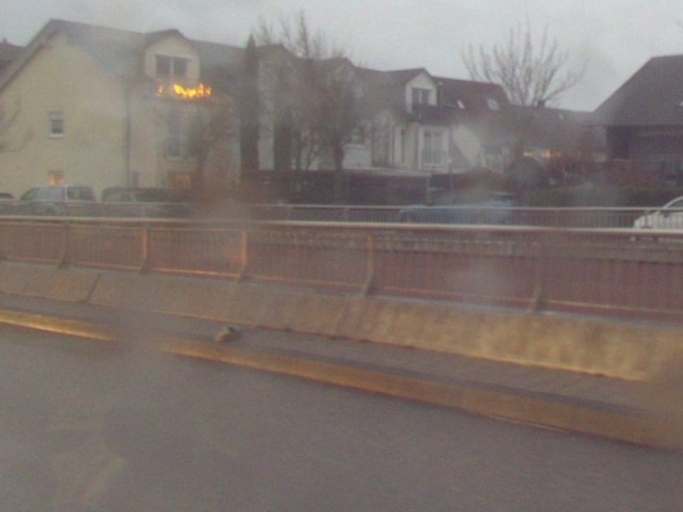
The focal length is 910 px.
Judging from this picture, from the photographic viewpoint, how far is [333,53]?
43986 mm

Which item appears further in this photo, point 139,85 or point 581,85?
point 139,85

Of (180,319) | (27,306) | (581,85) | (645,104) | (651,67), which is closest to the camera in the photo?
(180,319)

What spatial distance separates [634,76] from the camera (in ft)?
139

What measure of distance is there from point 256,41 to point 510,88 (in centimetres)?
2392

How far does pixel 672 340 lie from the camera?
49.4 feet

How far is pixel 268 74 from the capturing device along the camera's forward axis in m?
43.4

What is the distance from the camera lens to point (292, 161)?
41456 millimetres

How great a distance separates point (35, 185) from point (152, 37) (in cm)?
925

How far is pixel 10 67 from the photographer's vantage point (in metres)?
59.9

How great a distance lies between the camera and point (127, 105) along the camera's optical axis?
44.8 metres

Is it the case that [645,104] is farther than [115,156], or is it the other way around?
[115,156]

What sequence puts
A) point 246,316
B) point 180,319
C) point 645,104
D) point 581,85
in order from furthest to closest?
point 645,104
point 581,85
point 180,319
point 246,316

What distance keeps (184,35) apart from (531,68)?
30.1 meters

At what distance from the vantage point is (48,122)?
48361mm

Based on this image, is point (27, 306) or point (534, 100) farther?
point (534, 100)

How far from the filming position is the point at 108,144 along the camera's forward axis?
149 feet

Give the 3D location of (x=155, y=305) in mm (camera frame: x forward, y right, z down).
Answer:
(10969, -2013, 515)

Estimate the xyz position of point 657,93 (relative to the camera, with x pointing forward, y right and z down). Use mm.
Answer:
(39283, 14303, -7181)

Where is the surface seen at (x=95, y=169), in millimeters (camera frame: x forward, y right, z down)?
(46046, -11242, -4073)

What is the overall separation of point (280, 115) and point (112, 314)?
30.2 metres

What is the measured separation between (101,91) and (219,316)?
37654 millimetres

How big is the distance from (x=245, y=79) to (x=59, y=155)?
1124 cm
